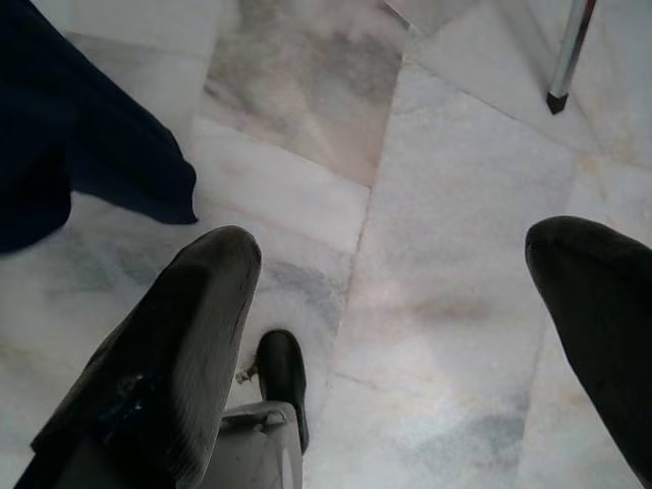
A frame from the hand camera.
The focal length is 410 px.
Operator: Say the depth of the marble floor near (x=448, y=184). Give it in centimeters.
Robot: 66.6 centimetres
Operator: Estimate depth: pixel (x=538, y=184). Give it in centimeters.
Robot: 67.4 centimetres
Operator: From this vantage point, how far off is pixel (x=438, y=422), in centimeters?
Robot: 63.4 centimetres
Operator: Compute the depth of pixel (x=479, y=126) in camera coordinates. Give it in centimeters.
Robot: 67.7 centimetres
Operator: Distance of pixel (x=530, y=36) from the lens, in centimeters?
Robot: 69.5 centimetres
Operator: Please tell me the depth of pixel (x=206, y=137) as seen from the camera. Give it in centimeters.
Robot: 65.8 centimetres
